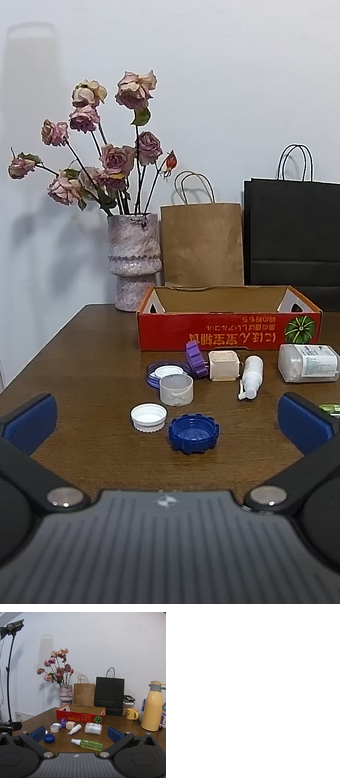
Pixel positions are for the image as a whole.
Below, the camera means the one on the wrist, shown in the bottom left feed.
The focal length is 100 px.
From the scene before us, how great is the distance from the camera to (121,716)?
768 millimetres

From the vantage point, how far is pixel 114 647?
33.71 inches

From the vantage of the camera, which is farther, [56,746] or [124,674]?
[124,674]

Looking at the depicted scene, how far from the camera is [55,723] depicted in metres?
0.53

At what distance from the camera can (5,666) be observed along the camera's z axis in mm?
1184

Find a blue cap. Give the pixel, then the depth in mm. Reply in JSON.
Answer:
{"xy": [48, 738], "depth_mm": 359}

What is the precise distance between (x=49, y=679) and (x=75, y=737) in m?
0.58

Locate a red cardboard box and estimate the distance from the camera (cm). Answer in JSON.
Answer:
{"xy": [80, 717], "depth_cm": 60.1}

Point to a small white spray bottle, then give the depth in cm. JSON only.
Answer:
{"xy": [75, 729], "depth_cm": 45.9}

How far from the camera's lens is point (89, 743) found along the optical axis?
32.9cm

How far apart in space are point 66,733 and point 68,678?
65.1 cm

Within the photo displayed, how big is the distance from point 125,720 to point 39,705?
97.5 cm

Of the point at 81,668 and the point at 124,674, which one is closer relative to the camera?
the point at 124,674

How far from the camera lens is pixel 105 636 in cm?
85.9

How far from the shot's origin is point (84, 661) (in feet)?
3.07

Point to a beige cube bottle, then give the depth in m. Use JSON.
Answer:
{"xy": [70, 725], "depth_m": 0.499}

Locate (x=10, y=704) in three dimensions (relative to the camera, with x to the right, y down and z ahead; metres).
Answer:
(-1.180, 0.125, 1.224)

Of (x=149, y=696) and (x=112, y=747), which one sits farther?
(x=149, y=696)

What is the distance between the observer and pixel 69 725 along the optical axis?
1.640 ft

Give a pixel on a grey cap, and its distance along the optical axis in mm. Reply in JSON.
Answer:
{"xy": [54, 729], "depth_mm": 444}

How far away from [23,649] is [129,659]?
1397 millimetres

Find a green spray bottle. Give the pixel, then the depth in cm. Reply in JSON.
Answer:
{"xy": [87, 744], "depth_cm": 32.8}

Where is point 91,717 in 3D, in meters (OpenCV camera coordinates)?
(0.054, 0.138, 0.585)
